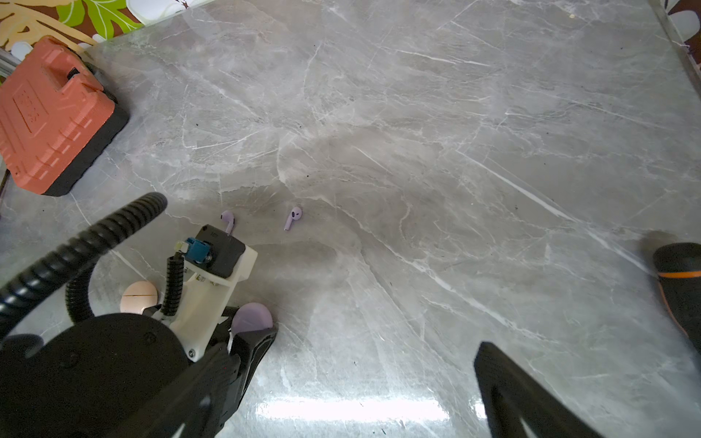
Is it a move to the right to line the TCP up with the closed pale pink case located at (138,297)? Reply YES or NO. NO.
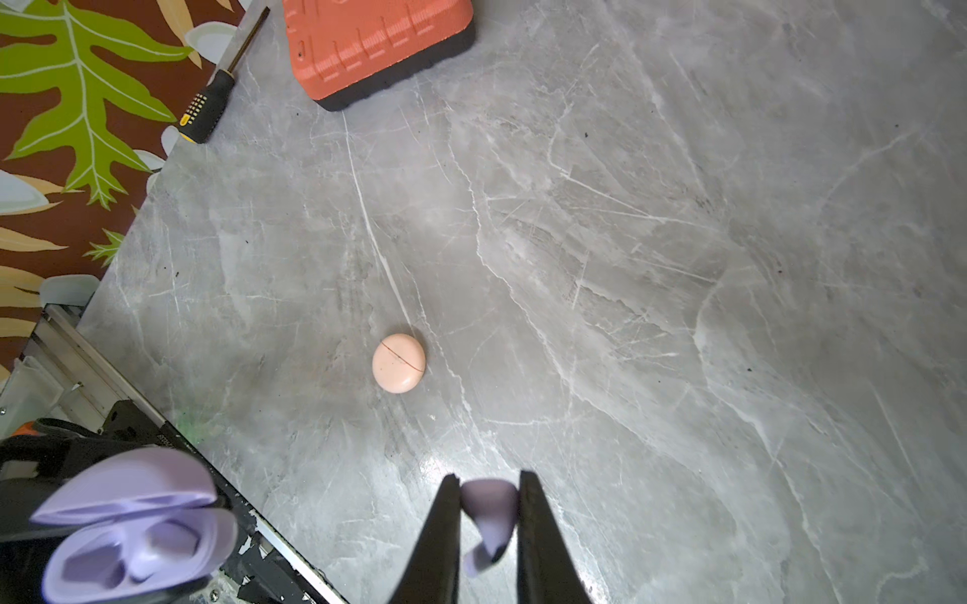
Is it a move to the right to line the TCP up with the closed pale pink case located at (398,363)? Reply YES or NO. NO.
